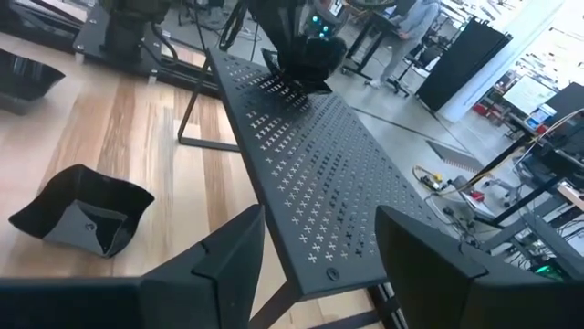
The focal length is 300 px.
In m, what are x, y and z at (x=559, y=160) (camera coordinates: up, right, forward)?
(0.045, 2.324, 2.567)

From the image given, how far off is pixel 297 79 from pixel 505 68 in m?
5.672

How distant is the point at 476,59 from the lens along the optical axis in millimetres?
4903

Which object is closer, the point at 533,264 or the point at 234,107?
the point at 234,107

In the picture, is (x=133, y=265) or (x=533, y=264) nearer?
(x=133, y=265)

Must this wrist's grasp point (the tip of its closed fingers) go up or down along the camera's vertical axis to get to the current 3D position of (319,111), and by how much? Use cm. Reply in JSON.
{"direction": "up", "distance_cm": 9.3}

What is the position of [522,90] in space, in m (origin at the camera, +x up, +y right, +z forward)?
(1.116, 3.402, 4.367)

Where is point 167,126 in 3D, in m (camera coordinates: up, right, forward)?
(0.061, -0.197, 0.468)

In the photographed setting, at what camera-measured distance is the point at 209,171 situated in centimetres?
44.5

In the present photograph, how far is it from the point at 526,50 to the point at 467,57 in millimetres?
787

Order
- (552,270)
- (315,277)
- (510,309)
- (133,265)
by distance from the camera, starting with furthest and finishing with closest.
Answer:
(552,270), (133,265), (315,277), (510,309)

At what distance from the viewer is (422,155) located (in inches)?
155.42

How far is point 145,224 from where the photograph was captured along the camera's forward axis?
33.3 centimetres

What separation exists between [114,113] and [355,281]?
40.7cm

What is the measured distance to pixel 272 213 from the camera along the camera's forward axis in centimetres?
22.2

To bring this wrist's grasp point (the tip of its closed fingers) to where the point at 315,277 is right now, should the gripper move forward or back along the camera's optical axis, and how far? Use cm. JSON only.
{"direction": "forward", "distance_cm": 8.9}

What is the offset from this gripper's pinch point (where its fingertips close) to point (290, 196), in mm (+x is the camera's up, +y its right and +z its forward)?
(-7, -12, 137)

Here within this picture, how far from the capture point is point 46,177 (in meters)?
0.313

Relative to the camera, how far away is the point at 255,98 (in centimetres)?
34.0

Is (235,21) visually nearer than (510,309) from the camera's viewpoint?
No

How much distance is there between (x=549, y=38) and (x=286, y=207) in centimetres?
584.1

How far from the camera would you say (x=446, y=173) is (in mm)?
3894

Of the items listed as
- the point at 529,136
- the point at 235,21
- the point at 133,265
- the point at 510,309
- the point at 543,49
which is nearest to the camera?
the point at 510,309

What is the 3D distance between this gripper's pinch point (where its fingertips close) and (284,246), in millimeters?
105

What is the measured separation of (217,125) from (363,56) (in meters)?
4.853

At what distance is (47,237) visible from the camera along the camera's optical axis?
27.2 centimetres

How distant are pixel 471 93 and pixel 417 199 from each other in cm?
581.8
